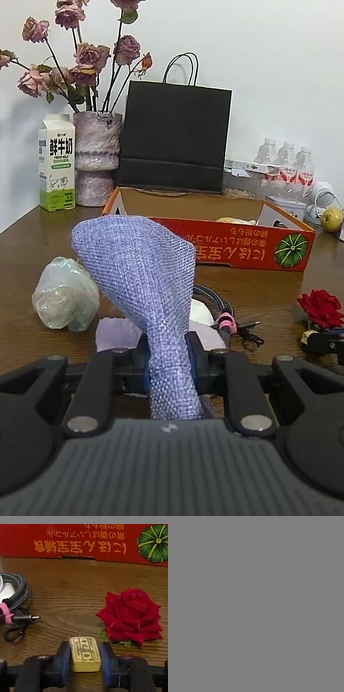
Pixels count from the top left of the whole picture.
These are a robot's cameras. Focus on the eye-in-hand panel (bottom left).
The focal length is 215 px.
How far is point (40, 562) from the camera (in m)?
0.35
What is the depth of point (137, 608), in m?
0.17
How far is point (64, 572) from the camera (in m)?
0.31
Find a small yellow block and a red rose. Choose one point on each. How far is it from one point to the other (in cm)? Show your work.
Small yellow block: pixel (85, 654), depth ≈ 15.4 cm
Red rose: pixel (130, 613), depth ≈ 17.7 cm
Offset across the image ≈ 4.8 cm
Depth offset = 17.7 - 15.4 = 2.3 cm
Total distance = sqrt(offset across the image^2 + depth offset^2) = sqrt(4.8^2 + 2.3^2) = 5.3 cm
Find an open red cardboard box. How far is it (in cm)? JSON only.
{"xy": [90, 541], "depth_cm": 31.8}
